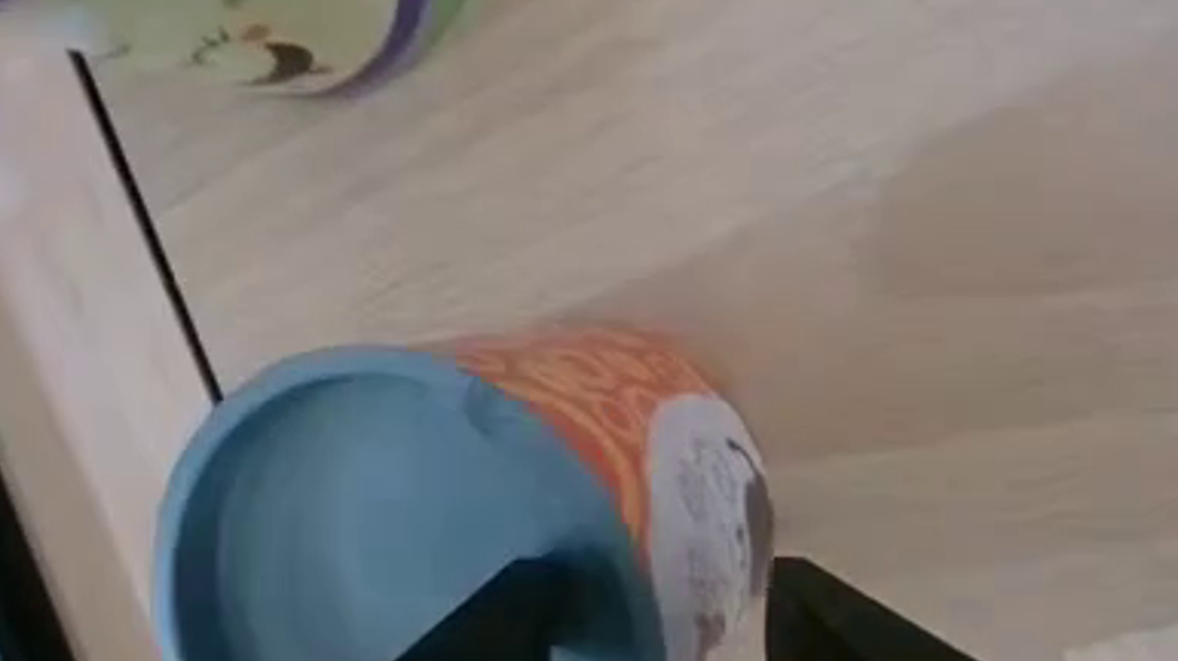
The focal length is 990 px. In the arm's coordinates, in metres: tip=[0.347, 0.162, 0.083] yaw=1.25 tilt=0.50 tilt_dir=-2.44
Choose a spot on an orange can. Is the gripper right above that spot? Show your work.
Orange can: pixel (491, 552)
Going straight down, the gripper lands at: (654, 597)
Error right in the picture ≈ -0.015 m
Error up in the picture ≈ 0.005 m
Picture right, in the arm's axes = (cos(yaw), sin(yaw)) = (cos(1.25), sin(1.25)) = (0.315, 0.949)
Picture up, in the arm's axes = (-sin(yaw), cos(yaw)) = (-0.949, 0.315)
Move = error right * picture right + error up * picture up = -0.015 * (0.315, 0.949) + 0.005 * (-0.949, 0.315) = (-0.009, -0.013) m
New position = tip + move = (0.347, 0.162) + (-0.009, -0.013) = (0.338, 0.149) m
Distance to move = sqrt((-0.009)^2 + (-0.013)^2) = 0.016 m
Lined up (within 0.02 m)? 0.016 < 0.02, so yes
